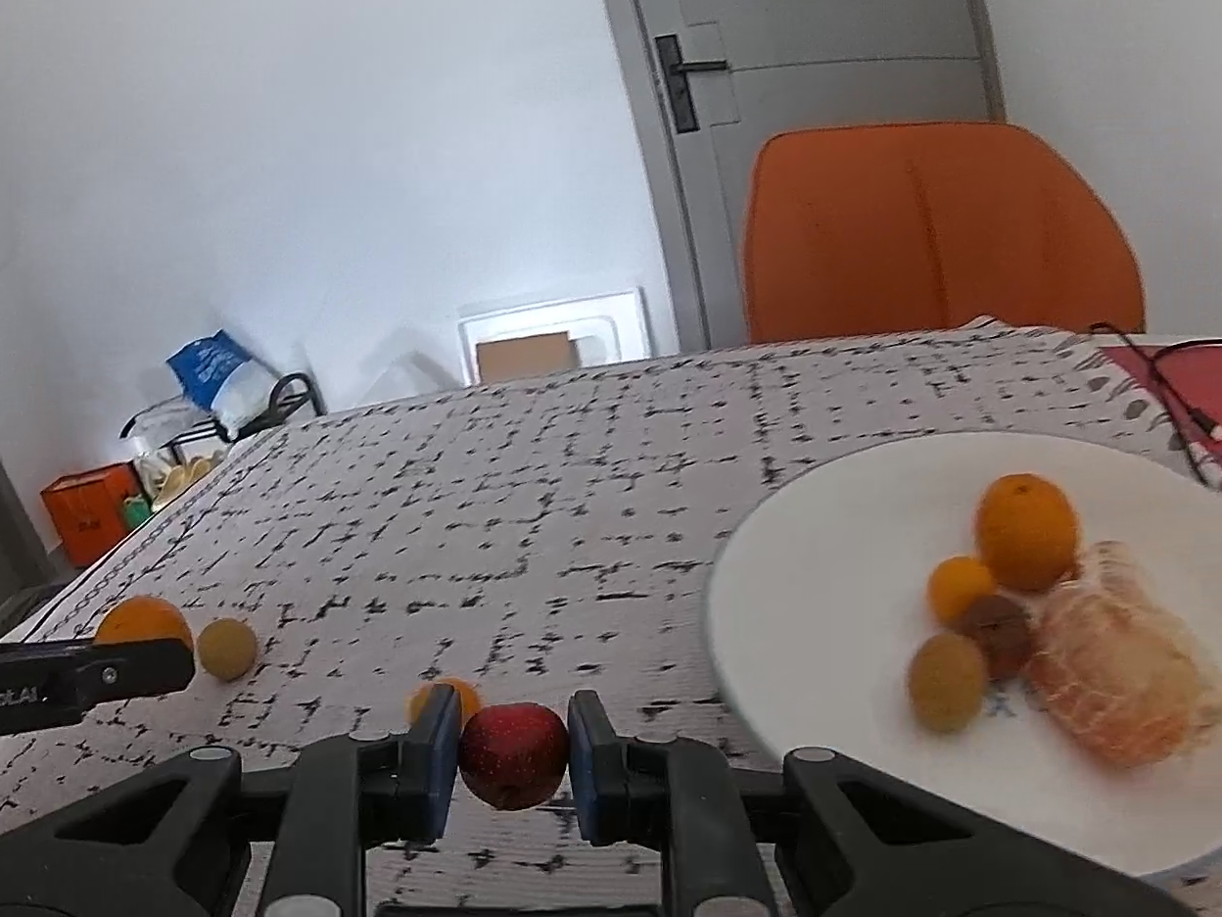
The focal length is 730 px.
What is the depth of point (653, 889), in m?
0.170
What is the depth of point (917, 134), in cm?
64.5
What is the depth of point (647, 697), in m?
0.234
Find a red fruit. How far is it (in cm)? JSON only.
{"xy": [511, 755], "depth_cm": 11.3}
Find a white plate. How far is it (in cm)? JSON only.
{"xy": [822, 510], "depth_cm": 25.0}
